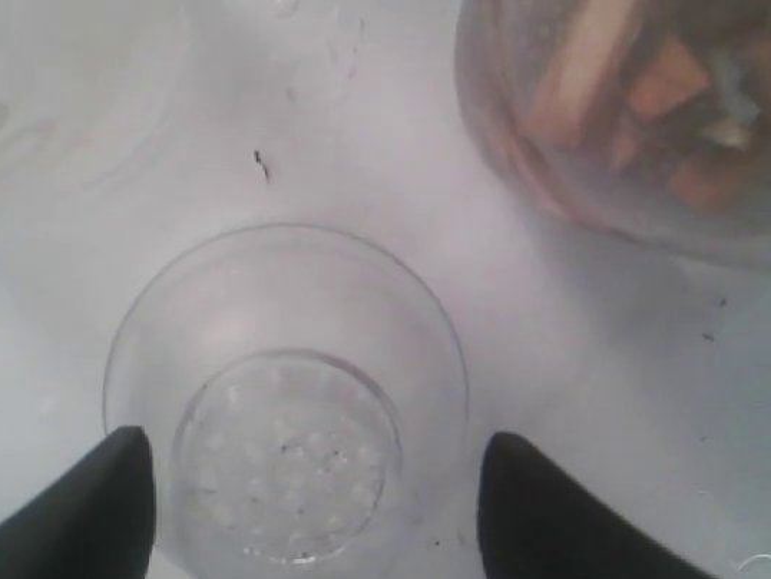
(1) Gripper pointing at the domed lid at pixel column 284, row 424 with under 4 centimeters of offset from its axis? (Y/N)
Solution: Y.
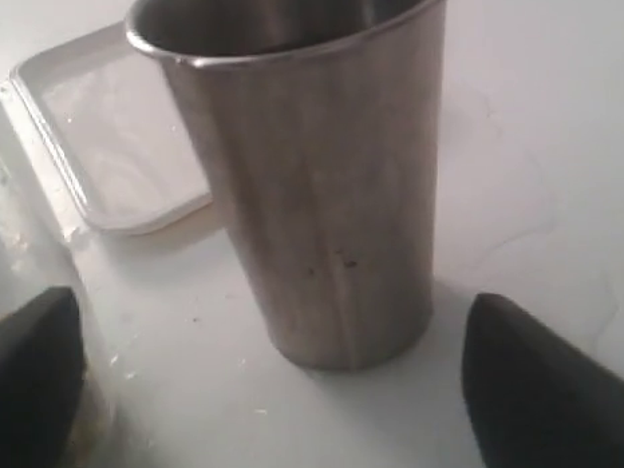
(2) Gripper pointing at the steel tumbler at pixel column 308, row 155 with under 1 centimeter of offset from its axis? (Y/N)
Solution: N.
